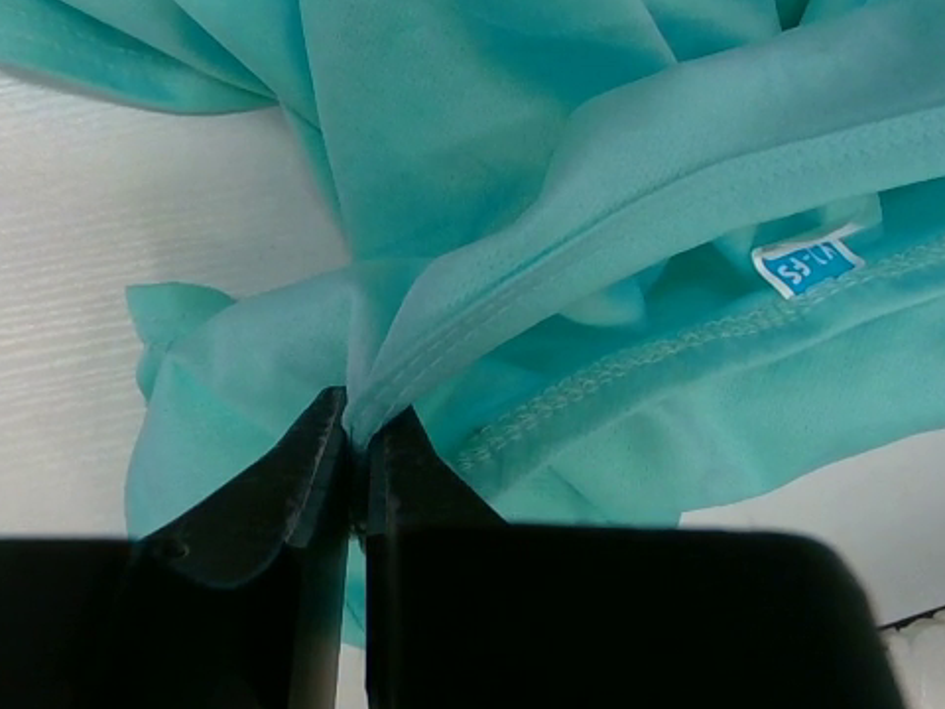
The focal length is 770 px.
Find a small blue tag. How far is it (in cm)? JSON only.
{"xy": [804, 266], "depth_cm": 18.0}
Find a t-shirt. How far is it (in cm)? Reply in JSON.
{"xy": [554, 71], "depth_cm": 19.5}
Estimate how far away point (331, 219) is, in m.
0.230
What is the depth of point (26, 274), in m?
0.214
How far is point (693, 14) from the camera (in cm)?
21.8
